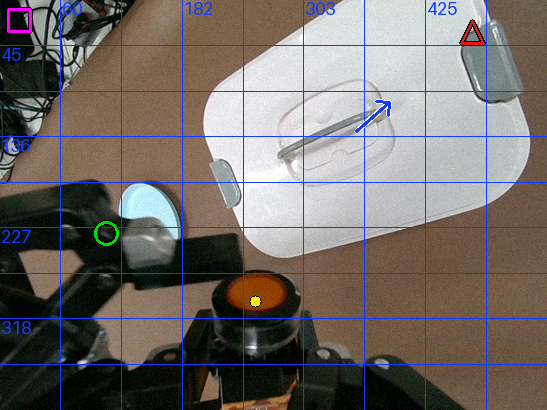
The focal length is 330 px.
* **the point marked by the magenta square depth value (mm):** 820
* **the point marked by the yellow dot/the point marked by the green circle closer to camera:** point marked by the yellow dot
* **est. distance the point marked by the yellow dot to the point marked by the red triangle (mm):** 302
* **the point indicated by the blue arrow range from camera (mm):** 326
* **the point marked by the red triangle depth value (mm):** 283
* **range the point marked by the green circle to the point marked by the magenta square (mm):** 988
